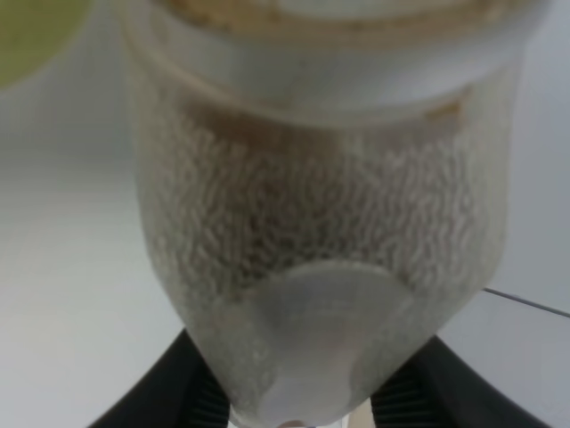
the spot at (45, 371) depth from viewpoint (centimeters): 22.3
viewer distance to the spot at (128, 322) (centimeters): 25.1
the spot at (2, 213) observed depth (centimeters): 19.5
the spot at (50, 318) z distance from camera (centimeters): 21.9
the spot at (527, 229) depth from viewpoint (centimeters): 31.0
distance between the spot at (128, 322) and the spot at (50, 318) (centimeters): 4.0
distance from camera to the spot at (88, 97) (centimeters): 21.0
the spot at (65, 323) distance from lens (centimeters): 22.5
